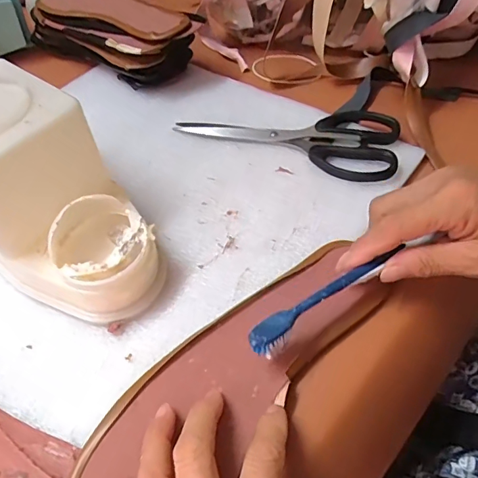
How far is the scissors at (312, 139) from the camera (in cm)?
41.5
